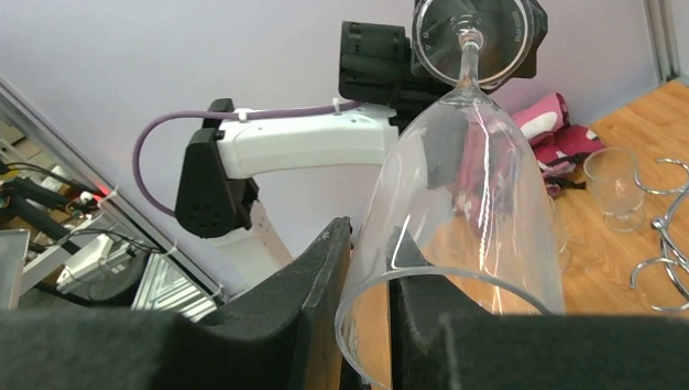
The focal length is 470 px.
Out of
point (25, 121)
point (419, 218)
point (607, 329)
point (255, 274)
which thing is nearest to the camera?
point (607, 329)

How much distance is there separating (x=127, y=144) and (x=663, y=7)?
0.977 metres

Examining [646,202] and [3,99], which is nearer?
[646,202]

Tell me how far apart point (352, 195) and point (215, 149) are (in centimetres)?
51.4

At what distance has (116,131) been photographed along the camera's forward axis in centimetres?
83.4

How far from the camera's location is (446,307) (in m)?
0.079

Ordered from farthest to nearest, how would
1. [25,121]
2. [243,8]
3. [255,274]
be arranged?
[25,121], [243,8], [255,274]

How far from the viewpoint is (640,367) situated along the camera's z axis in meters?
0.030

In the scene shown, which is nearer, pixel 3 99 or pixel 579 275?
pixel 579 275

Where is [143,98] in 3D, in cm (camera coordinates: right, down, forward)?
(-33.1, -16.1, 80.6)

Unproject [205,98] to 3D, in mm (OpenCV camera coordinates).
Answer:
(-234, -164, 816)

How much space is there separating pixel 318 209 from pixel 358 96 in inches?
21.35

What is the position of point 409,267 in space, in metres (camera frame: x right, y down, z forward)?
(0.014, 0.015, 0.100)

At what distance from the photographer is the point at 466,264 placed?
104mm

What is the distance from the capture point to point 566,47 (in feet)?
2.697

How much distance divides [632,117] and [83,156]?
97.6 cm

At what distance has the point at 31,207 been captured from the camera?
129.3 centimetres

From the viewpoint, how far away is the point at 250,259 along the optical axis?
57.5 cm

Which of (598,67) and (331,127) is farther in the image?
(598,67)

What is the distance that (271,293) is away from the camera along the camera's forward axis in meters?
0.089

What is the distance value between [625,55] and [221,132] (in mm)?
780

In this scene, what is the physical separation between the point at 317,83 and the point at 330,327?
75.3 centimetres

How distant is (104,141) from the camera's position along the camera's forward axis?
0.842 meters
